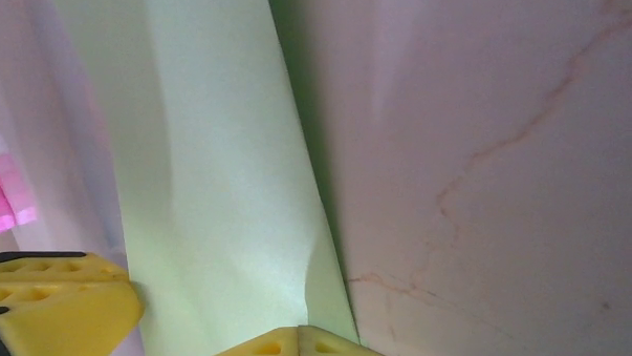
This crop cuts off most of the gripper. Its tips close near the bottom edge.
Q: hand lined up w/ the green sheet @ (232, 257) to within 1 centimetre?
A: No
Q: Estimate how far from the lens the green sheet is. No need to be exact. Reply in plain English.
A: Roughly 10 centimetres.
